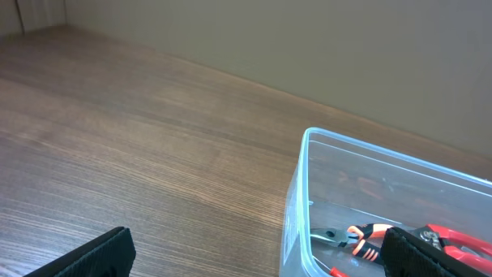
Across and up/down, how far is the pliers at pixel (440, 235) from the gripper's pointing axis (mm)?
231 mm to the right and 176 mm down.
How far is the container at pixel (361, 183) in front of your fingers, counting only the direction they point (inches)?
About 8.3 in.
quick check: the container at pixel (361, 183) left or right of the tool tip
Right.
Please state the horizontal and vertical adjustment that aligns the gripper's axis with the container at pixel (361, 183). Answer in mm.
130 mm to the right and 119 mm down.
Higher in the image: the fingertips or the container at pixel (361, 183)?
The container at pixel (361, 183).
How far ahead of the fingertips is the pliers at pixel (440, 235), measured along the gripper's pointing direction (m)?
About 0.179 m.
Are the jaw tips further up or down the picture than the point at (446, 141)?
Down.
